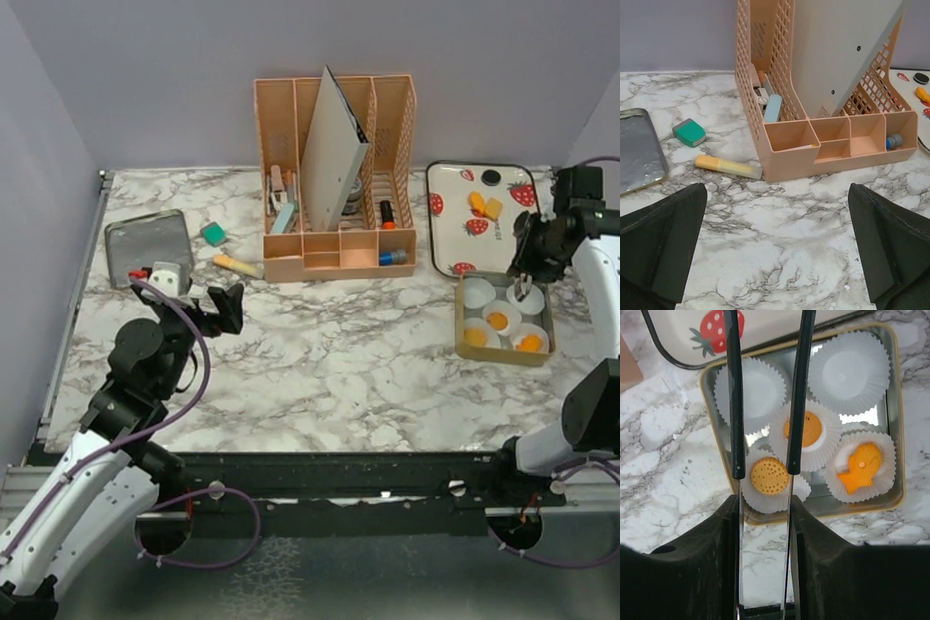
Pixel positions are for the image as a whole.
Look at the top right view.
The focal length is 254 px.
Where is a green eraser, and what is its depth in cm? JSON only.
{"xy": [689, 133], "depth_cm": 47.3}
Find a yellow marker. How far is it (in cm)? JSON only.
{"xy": [728, 166], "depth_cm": 44.5}
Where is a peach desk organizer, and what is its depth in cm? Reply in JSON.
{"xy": [837, 139], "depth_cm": 51.0}
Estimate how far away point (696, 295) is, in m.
0.329
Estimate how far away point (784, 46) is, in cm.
51.1
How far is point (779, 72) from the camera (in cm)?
55.0
